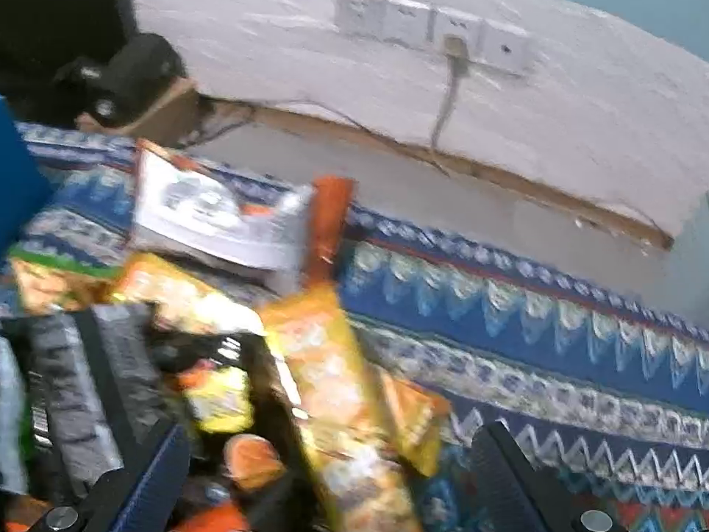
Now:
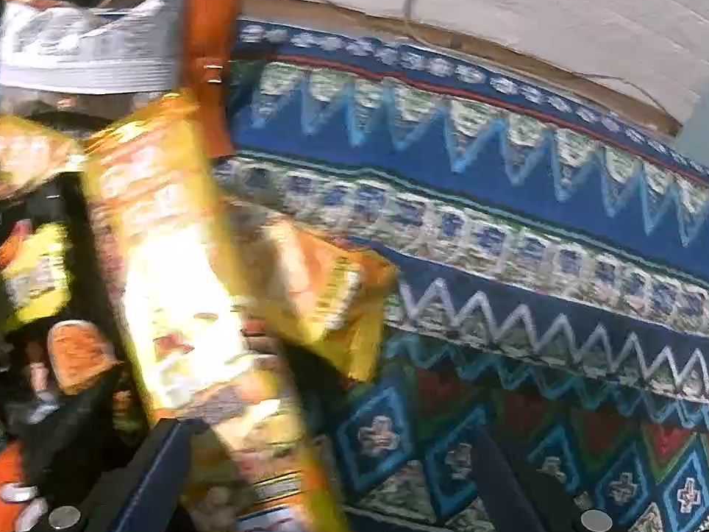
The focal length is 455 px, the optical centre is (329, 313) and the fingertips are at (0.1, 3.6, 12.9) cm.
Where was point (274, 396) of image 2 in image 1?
[396, 486]
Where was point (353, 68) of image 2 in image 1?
[421, 254]
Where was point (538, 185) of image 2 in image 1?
[544, 343]
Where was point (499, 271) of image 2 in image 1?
[514, 403]
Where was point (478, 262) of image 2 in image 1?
[501, 397]
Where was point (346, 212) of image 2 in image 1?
[415, 363]
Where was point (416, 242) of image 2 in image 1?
[462, 385]
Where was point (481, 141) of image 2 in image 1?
[507, 314]
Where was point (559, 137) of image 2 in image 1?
[560, 307]
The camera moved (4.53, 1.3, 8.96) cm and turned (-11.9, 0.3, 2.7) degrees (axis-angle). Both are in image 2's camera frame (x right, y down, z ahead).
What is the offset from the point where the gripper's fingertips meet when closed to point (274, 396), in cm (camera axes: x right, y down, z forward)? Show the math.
Match in image 1: (396, 486)
Lens distortion: small
With the camera's turn undone = (396, 486) rotated by (11.9, -0.3, -2.7) degrees = (396, 381)
Shift in x = 396 - 274 = 122 px
Pixels from centre = 396 - 329 = 67 px
Depth = (focal length * move right - pixels from centre * move ahead) / shift = (455 * 4.53 - 67 * 8.96) / 122 = (2061.15 - 600.32) / 122 = 1460.83 / 122 = 12.0 cm
Right of the camera = (x - centre x) * depth / focal length = (274 - 329) * 12.0 / 455 = -1.5 cm
Down from the camera = (y - centre y) * depth / focal length = (396 - 313) * 12.0 / 455 = 2.2 cm
From the fingertips = (right, down, depth) - fingertips = (-1.5, 2.2, 12.0) - (0.1, 3.6, 12.9) = (-1.6, -1.4, -0.9) cm
Between the fingers? maybe
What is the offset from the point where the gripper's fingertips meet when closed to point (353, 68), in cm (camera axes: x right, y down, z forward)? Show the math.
Match in image 1: (421, 254)
Lens distortion: too large to triangulate
Depth by eye: about 18.9 cm
Right of the camera: about 1.1 cm
Down from the camera: about -11.3 cm
From the fingertips = (right, down, depth) - fingertips = (1.1, -11.3, 18.9) - (0.1, 3.6, 12.9) = (1.0, -14.9, 6.0) cm
Between the fingers? no
